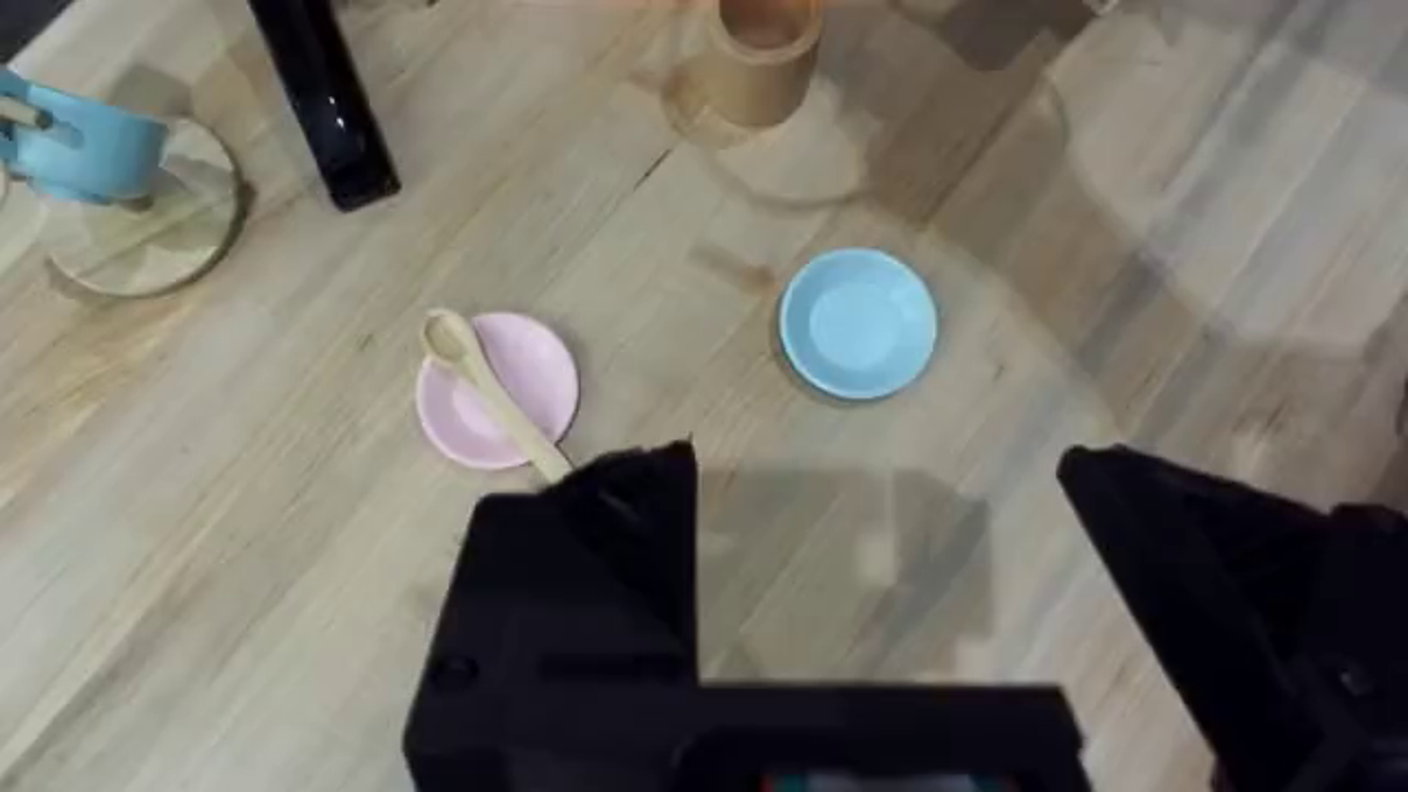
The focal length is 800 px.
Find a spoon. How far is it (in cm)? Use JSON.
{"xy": [447, 333], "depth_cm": 39.6}
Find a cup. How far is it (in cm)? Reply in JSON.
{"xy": [84, 161], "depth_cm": 31.5}
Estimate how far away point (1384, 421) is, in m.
0.412
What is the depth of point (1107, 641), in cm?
38.8
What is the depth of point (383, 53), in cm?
44.2
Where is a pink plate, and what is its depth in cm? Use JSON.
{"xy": [531, 359], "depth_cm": 40.3}
